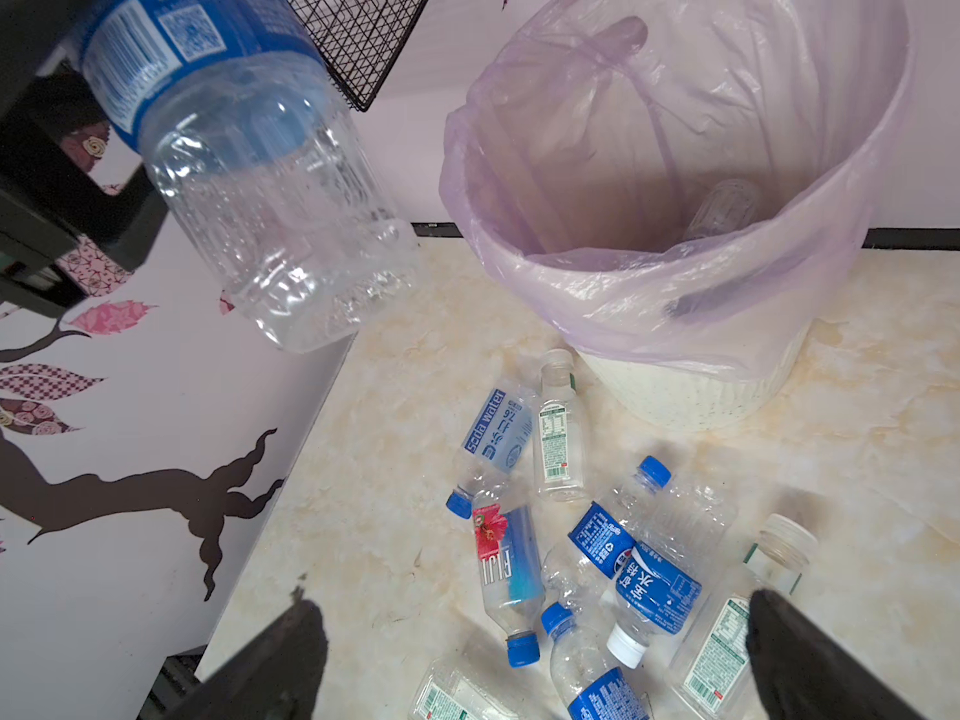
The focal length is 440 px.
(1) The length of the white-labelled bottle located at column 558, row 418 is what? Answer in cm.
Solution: Probably 16.8cm.
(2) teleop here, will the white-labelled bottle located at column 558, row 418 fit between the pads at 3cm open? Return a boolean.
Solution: false
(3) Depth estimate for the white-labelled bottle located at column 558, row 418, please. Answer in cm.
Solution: Around 46.8cm.
